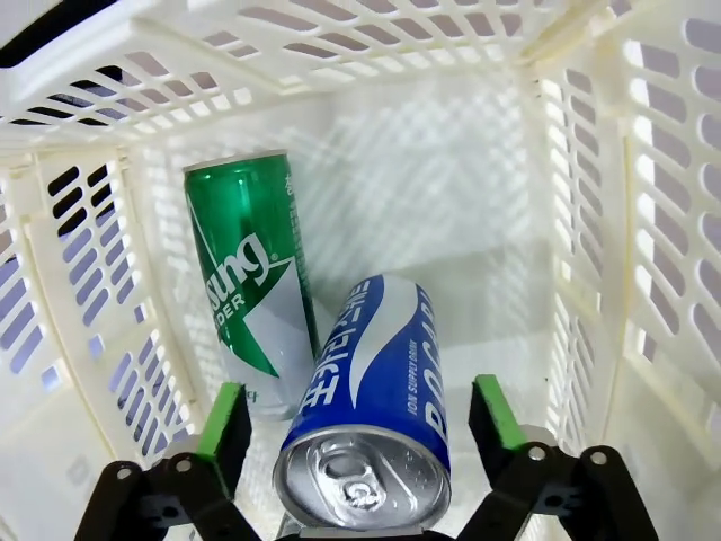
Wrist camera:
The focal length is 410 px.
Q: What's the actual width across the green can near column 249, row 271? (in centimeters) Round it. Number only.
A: 5
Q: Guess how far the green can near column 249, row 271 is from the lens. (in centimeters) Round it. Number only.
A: 18
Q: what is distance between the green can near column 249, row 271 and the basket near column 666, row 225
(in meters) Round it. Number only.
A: 0.16
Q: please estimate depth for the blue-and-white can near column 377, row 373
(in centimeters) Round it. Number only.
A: 12
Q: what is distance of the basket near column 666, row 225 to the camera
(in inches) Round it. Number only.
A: 4
